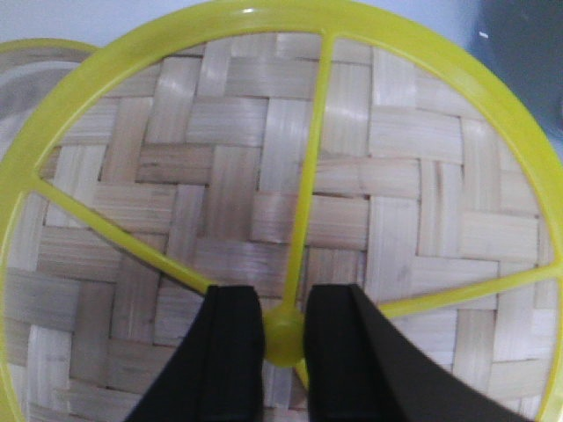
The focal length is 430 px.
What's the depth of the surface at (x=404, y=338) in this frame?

Approx. 3.3 inches

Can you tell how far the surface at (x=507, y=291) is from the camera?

Approx. 5.4 inches

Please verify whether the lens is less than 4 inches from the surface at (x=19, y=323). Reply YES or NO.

NO

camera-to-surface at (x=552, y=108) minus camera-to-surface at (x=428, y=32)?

Approx. 7.3 inches

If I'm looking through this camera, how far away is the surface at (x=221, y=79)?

Approx. 5.7 inches

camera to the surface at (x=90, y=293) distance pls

Approx. 5.2 inches

